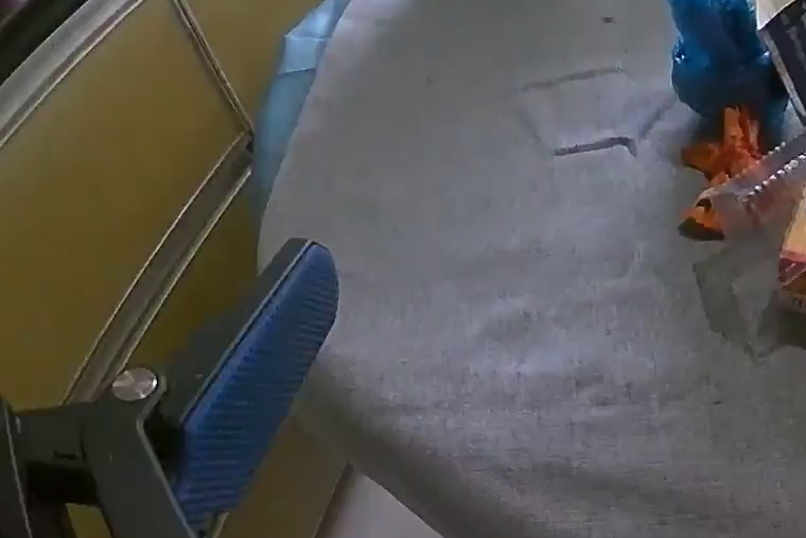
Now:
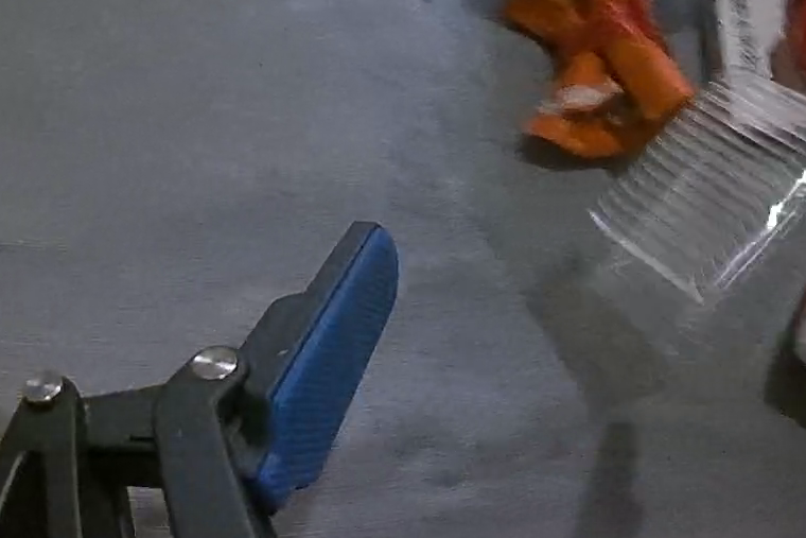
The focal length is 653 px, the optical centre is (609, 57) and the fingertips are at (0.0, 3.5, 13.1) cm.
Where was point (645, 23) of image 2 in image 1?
[752, 149]
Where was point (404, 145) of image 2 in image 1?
[614, 227]
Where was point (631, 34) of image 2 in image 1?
[743, 156]
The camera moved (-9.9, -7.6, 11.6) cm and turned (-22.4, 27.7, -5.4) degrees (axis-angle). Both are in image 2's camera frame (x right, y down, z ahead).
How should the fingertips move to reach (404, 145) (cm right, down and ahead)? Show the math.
In image 1: (614, 227)
Lens distortion: small
Without the rotation = (614, 227) rotated by (22.4, -27.7, 5.4) degrees = (267, -50)
Disparity in y = -50 − 145 = -195 px
Pixels from centre = -50 − 57 = -107 px
Depth = (focal length × move down − pixels from centre × move ahead) ÷ disparity = (653 × (-7.6) − (-107) × 11.6) ÷ (-195) = (-4962.8 − (-1241.2)) ÷ (-195) = -3721.6 ÷ (-195) = 19.1 cm
Right of the camera ≈ -6.3 cm
Down from the camera ≈ 2.7 cm
Offset = (right, down, depth) − fingertips = (-6.3, 2.7, 19.1) − (0.0, 3.5, 13.1) = (-6.3, -0.8, 6.0) cm
Between the fingers? no
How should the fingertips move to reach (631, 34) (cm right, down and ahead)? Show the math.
In image 1: (743, 156)
Lens distortion: small
Without the rotation = (743, 156) rotated by (22.4, -27.7, 5.4) degrees = (419, -112)
Disparity in x = 419 − 631 = -212 px
Pixels from centre = 419 − 609 = -190 px
Depth = (focal length × move right − pixels from centre × move ahead) ÷ disparity = (653 × (-9.9) − (-190) × 11.6) ÷ (-212) = (-6464.7 − (-2204)) ÷ (-212) = -4260.7 ÷ (-212) = 20.1 cm
Right of the camera = (x − centre x) × depth ÷ focal length = (631 − 609) × 20.1 ÷ 653 = 0.7 cm
Down from the camera = (y − centre y) × depth ÷ focal length = (34 − 57) × 20.1 ÷ 653 = -0.7 cm
Offset = (right, down, depth) − fingertips = (0.7, -0.7, 20.1) − (0.0, 3.5, 13.1) = (0.7, -4.2, 7.0) cm
Between the fingers? no
